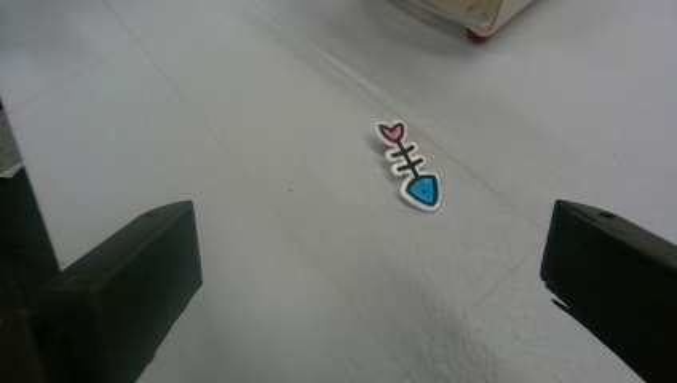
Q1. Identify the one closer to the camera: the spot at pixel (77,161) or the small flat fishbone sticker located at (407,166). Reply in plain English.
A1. The small flat fishbone sticker located at (407,166), it seems.

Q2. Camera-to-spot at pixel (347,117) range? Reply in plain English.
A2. Looks like 8.4 inches.

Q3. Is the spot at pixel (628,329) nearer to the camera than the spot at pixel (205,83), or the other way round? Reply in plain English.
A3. Closer: the spot at pixel (628,329)

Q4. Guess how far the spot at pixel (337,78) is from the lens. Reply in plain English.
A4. Close to 9.0 inches.

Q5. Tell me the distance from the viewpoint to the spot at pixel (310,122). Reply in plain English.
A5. It's roughly 8.4 inches from the lens.

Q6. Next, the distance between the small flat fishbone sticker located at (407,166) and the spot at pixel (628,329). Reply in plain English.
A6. roughly 4.9 inches

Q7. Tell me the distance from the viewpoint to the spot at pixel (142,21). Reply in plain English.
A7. That's 11.3 inches.

